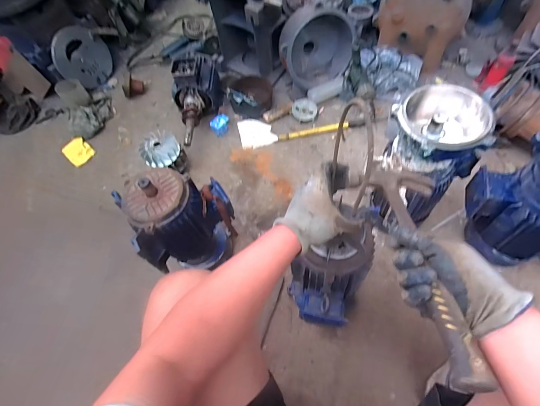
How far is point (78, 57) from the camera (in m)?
1.32
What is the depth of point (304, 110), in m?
1.28
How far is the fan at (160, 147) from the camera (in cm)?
107.7
